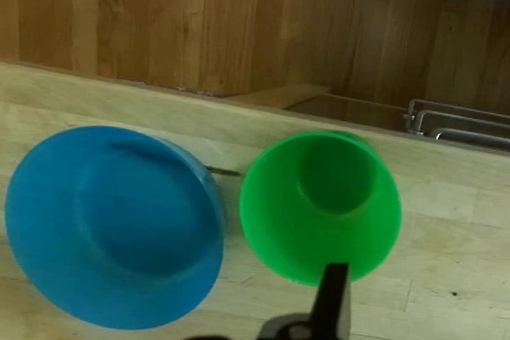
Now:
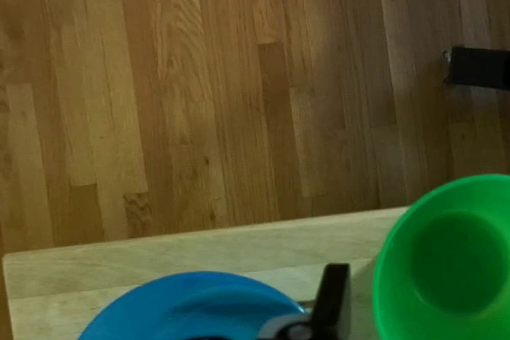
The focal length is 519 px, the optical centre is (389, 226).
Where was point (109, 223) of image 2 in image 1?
[80, 6]
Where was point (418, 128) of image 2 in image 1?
[410, 5]
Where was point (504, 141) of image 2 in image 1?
[487, 46]
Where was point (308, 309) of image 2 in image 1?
[215, 174]
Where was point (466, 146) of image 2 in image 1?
[450, 39]
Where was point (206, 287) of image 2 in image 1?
[137, 136]
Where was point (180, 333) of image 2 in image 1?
[112, 163]
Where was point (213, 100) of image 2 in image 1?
out of view
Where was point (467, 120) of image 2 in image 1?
[460, 13]
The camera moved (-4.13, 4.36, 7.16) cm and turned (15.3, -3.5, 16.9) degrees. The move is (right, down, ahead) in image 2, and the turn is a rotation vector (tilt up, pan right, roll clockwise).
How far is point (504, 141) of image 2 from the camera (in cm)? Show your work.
Same point in image 1: (487, 46)
Lens distortion: small
Without the rotation = (487, 46) rotated by (-15.3, 3.5, -16.9) degrees = (479, 165)
Parallax in x = 479 - 504 = -25 px
Pixels from centre = 479 - 389 = 90 px
Depth = (focal length * move right - pixels from centre * move ahead) / parallax = (519 * (-4.13) - 90 * 7.16) / (-25) = (-2143.47 - 644.4) / (-25) = -2787.87 / (-25) = 111.5 cm
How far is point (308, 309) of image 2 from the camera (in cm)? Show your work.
Same point in image 1: (215, 174)
Lens distortion: small
Without the rotation = (215, 174) rotated by (-15.3, 3.5, -16.9) degrees = (259, 360)
Parallax in y = 360 - 309 = 51 px
Pixels from centre = 360 - 226 = 134 px
Depth = (focal length * move down - pixels from centre * move ahead) / parallax = (519 * 4.36 - 134 * 7.16) / 51 = (2262.84 - 959.44) / 51 = 1303.4 / 51 = 25.6 cm
